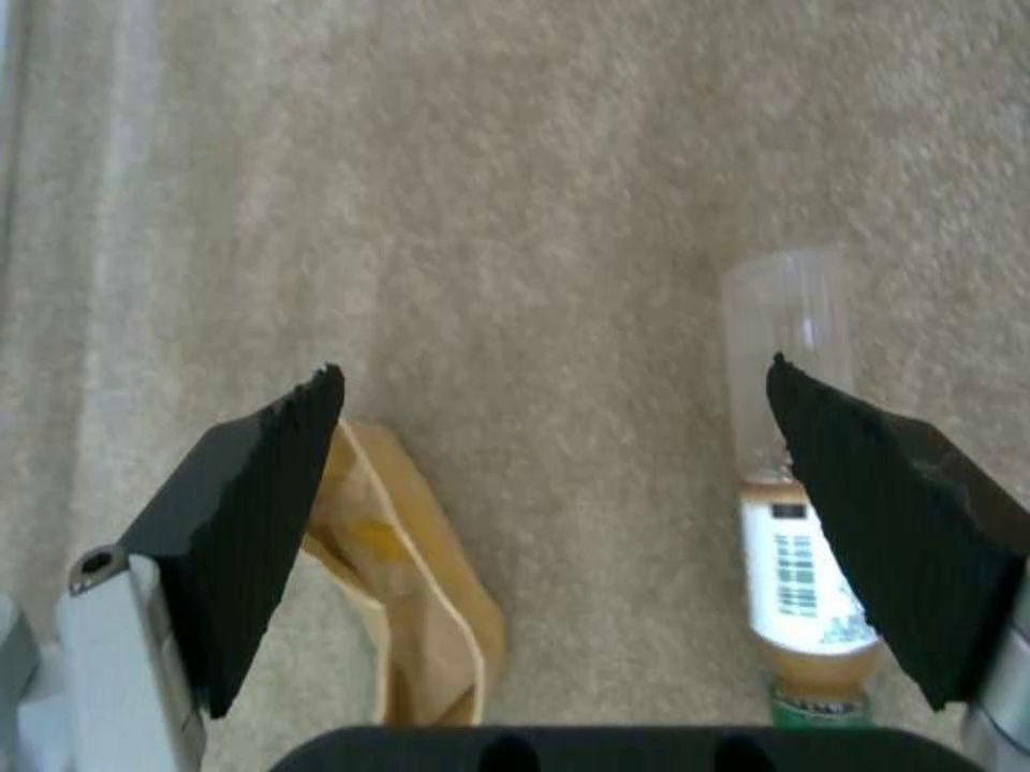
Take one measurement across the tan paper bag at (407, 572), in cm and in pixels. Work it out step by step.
Physical size ≈ 6.9 cm
Edges: (348, 598), (463, 548)
Apparent size = √((463 − 348)² + (598 − 548)²) = 125 px
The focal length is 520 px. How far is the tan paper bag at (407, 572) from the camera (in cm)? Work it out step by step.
Depth = focal length × physical size / apparent size = 520 × 6.9 / 125 = 28.7 cm
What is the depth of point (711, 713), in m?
0.28
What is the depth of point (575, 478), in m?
0.32
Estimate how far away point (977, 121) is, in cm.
25.3
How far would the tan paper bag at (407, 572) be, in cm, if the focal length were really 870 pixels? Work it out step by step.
Depth = focal length × physical size / apparent size = 870 × 6.9 / 125 = 48.0 cm
